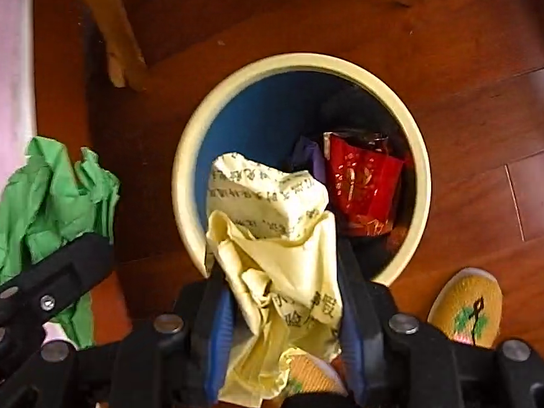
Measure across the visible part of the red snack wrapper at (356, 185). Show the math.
Real size ≈ 9.3 cm
Endpoints: (327, 181), (396, 191)
Size in the image = √((396 - 327)² + (191 - 181)²) = 70 px
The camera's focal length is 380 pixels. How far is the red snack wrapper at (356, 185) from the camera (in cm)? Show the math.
Distance from the camera = focal length · real size / size in the image = 380 · 9.3 / 70 = 50.5 cm
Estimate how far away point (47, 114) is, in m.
0.459
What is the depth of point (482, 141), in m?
0.495
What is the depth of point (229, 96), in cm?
35.4
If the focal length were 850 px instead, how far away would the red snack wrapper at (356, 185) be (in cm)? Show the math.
Distance from the camera = focal length · real size / size in the image = 850 · 9.3 / 70 = 112.9 cm
